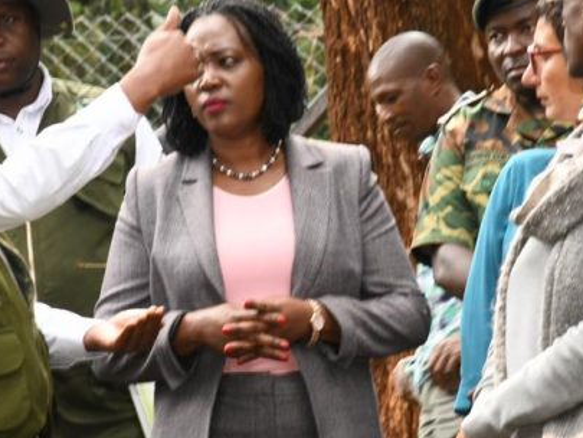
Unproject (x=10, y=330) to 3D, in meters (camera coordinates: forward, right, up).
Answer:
(5.58, -0.72, -0.29)

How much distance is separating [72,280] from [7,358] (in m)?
1.10

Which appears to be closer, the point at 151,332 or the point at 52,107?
the point at 151,332

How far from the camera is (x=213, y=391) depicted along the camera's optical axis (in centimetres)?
567

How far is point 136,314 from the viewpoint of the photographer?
5.53 metres

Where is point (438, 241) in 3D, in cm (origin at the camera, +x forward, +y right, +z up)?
(627, 43, -6)

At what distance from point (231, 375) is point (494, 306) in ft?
2.66

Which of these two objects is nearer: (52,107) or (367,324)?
(367,324)

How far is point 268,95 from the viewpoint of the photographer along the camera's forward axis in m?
5.93

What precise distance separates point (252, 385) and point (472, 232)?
0.95 meters

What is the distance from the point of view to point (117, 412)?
6621 millimetres

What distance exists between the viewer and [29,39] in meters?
6.87

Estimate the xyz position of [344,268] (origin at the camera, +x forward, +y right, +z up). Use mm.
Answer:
(5783, 143, -133)

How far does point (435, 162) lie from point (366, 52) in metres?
2.05

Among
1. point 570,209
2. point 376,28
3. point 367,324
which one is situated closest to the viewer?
point 570,209

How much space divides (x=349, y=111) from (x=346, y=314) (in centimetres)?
292

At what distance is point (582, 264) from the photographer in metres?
4.83

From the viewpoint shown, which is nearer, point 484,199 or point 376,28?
point 484,199

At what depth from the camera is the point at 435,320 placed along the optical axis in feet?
21.5

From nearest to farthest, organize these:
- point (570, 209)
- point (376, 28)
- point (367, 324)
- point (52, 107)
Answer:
1. point (570, 209)
2. point (367, 324)
3. point (52, 107)
4. point (376, 28)

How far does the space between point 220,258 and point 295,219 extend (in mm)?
229

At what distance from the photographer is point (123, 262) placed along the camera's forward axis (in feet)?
19.3

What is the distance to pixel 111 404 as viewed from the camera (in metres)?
6.61
